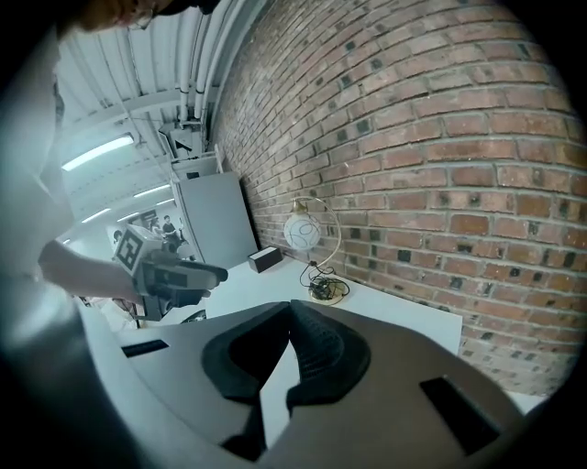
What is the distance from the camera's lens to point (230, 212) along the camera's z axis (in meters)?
1.13

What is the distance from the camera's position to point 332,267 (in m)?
0.65

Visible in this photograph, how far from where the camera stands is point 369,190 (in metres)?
0.40

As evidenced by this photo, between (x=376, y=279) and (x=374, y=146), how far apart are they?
18.45 inches

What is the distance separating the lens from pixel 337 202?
0.52 metres

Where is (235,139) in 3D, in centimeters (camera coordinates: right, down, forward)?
(-53.5, -86.3, 110.3)

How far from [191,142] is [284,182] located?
2453mm

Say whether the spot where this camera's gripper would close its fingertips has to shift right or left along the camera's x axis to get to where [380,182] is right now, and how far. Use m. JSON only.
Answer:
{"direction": "right", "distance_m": 0.271}

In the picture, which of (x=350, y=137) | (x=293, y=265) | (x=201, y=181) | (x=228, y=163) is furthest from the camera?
(x=228, y=163)

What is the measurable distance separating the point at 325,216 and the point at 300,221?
0.19 m

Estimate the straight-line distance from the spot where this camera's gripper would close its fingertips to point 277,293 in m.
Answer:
0.56

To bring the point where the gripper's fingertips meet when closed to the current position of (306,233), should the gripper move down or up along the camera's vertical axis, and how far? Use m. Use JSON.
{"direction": "up", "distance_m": 0.048}

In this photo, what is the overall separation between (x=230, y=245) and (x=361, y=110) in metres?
1.22

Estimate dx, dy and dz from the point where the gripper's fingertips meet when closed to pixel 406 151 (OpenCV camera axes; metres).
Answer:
(0.306, -0.263, 0.164)

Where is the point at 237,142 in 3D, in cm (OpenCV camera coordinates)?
(-50.8, -82.1, 109.4)

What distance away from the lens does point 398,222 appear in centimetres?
35.5

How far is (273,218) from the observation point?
3.227ft

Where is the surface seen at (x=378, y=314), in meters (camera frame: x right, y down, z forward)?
(0.284, 0.275, 0.373)

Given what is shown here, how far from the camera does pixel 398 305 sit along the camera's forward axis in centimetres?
37.4

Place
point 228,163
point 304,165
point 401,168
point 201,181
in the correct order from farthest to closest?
1. point 228,163
2. point 201,181
3. point 304,165
4. point 401,168

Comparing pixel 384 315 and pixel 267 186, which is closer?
pixel 384 315

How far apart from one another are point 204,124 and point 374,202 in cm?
244.2

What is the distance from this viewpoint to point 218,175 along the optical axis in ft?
3.43

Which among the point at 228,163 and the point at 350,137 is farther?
the point at 228,163

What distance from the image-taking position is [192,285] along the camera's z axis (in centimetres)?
17.3

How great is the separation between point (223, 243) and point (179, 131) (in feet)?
6.51

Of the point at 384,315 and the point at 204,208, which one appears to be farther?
the point at 204,208
